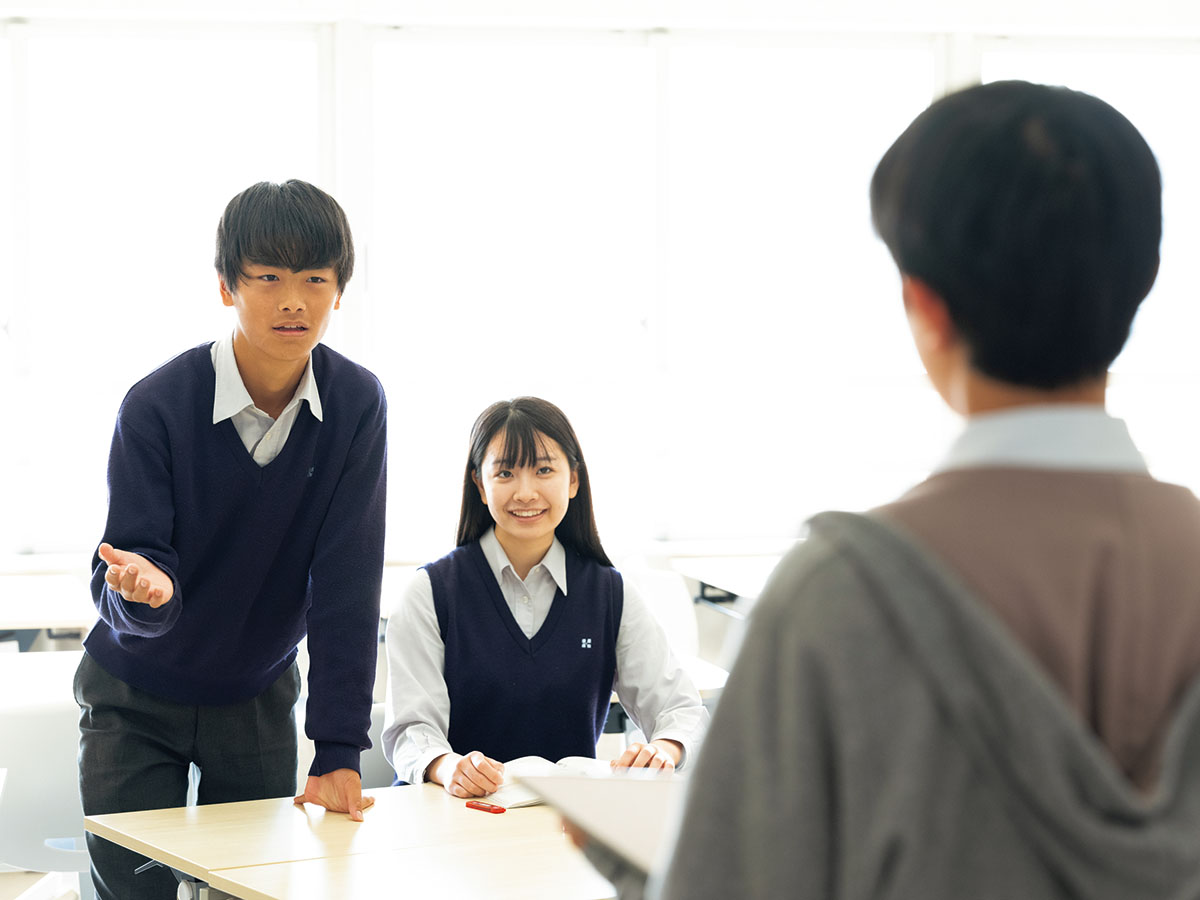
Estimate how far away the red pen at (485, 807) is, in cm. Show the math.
Edge pixels: (466, 801), (505, 811)
True span across the view ≈ 5.1 cm
Span in the image = √((505 − 466)² + (811 − 801)²) = 40 px
Focal length ≈ 2660 px
Distance = focal length × true span ÷ span in the image = 2660 × 5.1 ÷ 40 = 339.1 cm
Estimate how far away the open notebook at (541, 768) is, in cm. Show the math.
Edge pixels: (498, 788), (612, 772)
True span across the view ≈ 15.2 cm
Span in the image = √((612 − 498)² + (788 − 772)²) = 115 px
Distance = focal length × true span ÷ span in the image = 2660 × 15.2 ÷ 115 = 351.6 cm
